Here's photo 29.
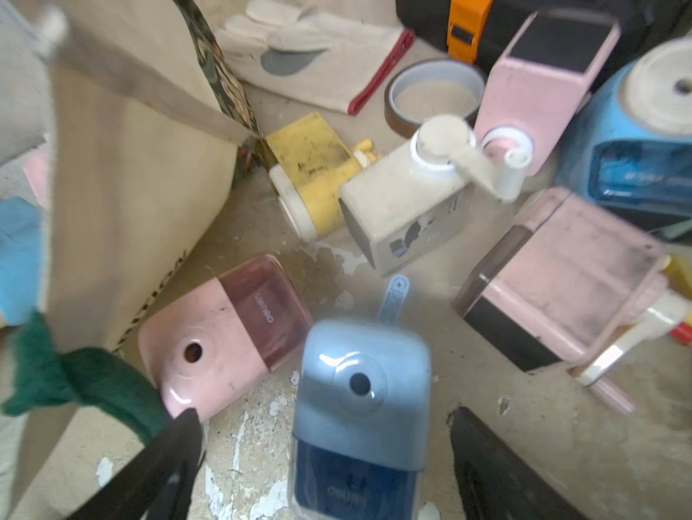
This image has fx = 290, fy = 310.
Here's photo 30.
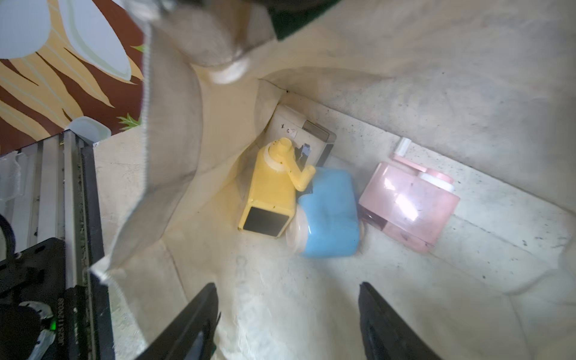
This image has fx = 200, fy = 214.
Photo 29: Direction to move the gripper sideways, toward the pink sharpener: left.
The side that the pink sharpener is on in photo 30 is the right.
